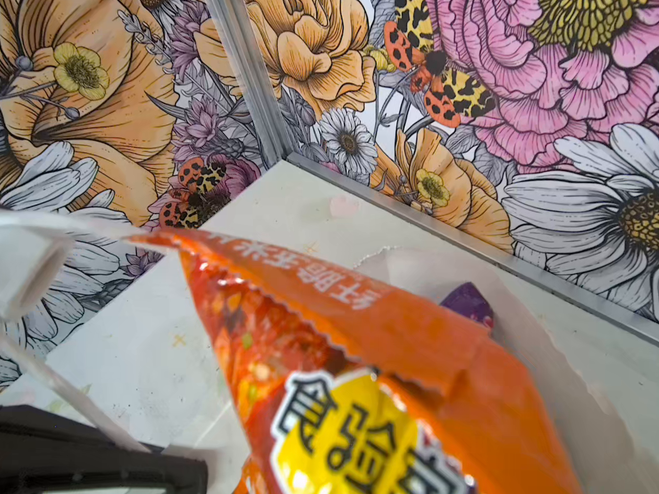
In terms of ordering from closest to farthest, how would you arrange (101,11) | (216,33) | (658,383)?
(658,383)
(101,11)
(216,33)

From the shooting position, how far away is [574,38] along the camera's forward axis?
0.918 feet

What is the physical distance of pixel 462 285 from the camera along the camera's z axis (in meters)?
0.18

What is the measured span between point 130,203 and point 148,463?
0.54m

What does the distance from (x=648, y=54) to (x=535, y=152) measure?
4.88 inches

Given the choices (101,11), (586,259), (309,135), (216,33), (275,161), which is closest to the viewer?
(586,259)

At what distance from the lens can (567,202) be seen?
1.223 feet

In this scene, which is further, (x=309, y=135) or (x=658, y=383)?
(x=309, y=135)

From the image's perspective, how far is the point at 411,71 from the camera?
418mm

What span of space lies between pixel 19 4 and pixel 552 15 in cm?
55.3

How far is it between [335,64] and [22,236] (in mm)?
461

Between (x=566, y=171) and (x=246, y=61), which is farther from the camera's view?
(x=246, y=61)

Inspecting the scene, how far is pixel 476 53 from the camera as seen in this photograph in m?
0.35

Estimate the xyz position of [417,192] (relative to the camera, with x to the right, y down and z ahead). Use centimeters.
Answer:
(14.3, -7.9, 55.2)

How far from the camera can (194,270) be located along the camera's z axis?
0.09 meters

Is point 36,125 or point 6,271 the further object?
point 36,125

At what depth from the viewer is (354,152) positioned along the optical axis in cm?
60.9

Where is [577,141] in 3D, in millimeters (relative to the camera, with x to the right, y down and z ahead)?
(247, -97, 327)

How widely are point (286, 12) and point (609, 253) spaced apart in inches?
20.25

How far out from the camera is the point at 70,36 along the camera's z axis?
467mm

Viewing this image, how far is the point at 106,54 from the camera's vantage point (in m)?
0.50

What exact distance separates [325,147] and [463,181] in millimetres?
289

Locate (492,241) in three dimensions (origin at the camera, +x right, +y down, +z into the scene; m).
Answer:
(0.243, -0.006, 0.500)
